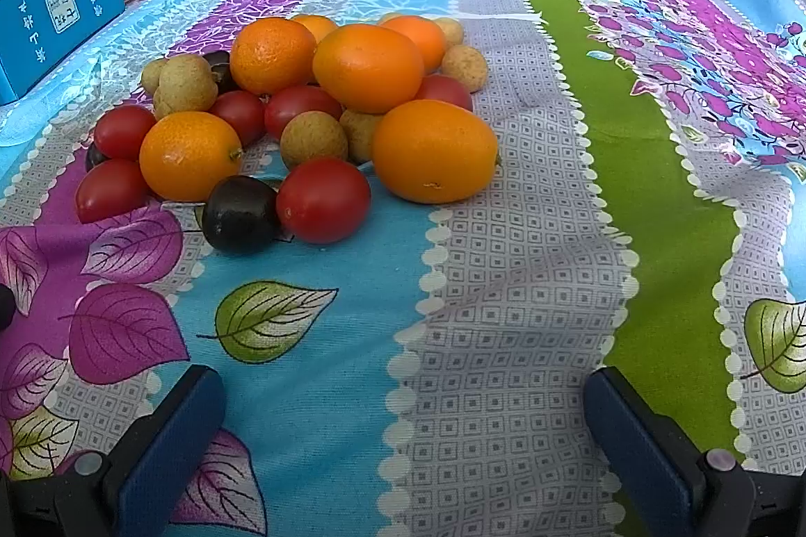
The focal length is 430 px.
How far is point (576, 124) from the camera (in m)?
0.170
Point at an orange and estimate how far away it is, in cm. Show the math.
Location: (433, 152)
Opposite edges: (372, 144), (497, 160)
Span in the image = sqrt((497 - 372)^2 + (160 - 144)^2) = 126 px
Real span: about 4.1 cm
Depth = focal length * real span / span in the image = 430 * 4.1 / 126 = 14.0 cm
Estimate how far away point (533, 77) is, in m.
0.201
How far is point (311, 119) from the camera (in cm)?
14.4
